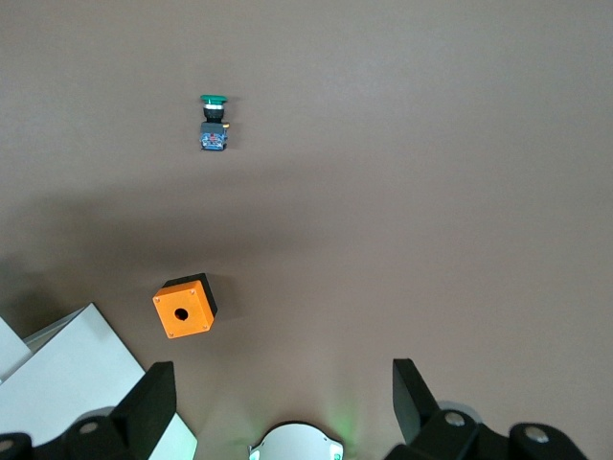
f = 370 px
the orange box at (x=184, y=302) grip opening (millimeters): 88
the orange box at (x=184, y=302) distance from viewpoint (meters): 0.592
